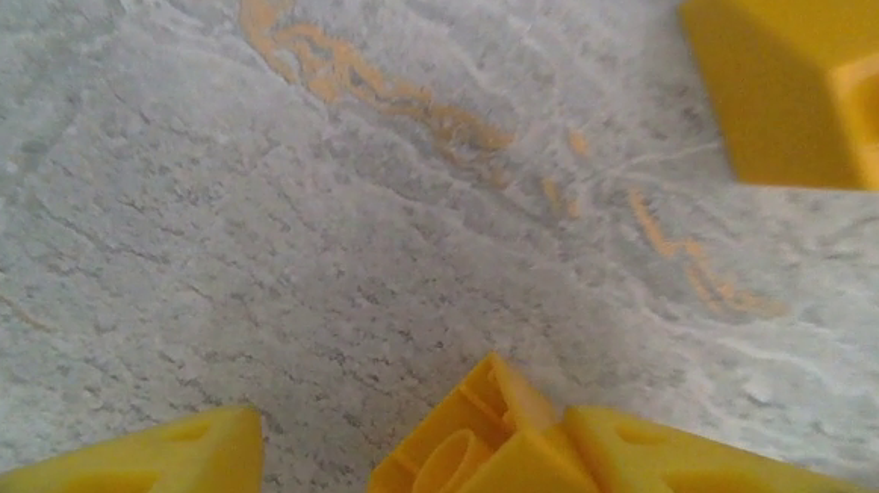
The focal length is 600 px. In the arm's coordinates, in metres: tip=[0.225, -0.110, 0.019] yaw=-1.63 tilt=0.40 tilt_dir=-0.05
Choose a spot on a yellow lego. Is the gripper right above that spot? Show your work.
Yellow lego: at (478, 487)
Going straight down, the gripper lands at: (410, 438)
Gap right in the picture ≈ 0.009 m
Gap up in the picture ≈ 0.003 m
Picture right, in the arm's axes = (cos(yaw), sin(yaw)) = (cos(-1.63), sin(-1.63)) = (-0.059, -0.998)
Picture up, in the arm's axes = (-sin(yaw), cos(yaw)) = (0.998, -0.059)
Move = gap right × picture right + gap up × picture up = 0.009 × (-0.059, -0.998) + 0.003 × (0.998, -0.059) = (0.002, -0.009) m
New position = tip + move = (0.225, -0.110) + (0.002, -0.009) = (0.227, -0.119) m
Distance to move = √(0.002² + (-0.009)²) = 0.009 m
Lined up (within 0.02 m)? 0.009 < 0.02, so yes
